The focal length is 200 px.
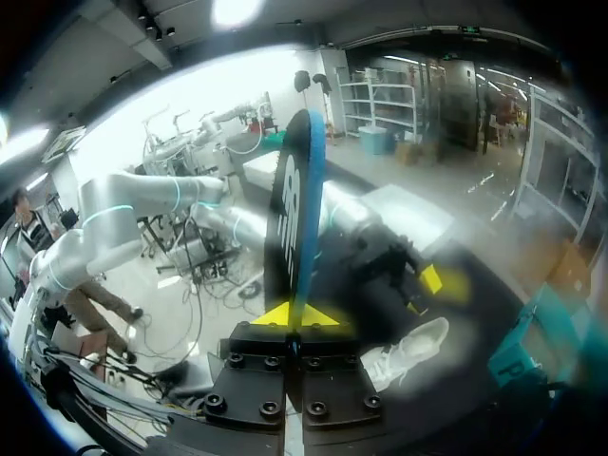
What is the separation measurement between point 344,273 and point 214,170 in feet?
13.032

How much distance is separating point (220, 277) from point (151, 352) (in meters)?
1.035

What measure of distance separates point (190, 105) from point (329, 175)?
357.8 centimetres

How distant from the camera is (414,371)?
1.134 feet

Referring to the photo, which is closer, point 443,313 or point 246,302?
point 443,313

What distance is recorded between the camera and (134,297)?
1.688 metres

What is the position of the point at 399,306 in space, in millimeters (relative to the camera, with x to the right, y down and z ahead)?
(303, 230, 511)

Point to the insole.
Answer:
(295, 210)

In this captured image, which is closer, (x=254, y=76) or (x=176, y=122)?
(x=176, y=122)

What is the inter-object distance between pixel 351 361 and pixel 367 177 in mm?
3057

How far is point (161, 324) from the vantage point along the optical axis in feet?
4.578

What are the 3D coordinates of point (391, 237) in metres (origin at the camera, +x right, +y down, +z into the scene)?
(0.177, 0.015, 0.347)

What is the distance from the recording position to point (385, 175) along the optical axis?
280.6cm

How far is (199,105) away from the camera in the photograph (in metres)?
3.093

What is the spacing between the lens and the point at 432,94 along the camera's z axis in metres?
2.090

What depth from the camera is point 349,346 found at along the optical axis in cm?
7.4

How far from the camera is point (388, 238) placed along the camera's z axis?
13.60 inches

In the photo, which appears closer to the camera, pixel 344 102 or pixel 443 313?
pixel 443 313
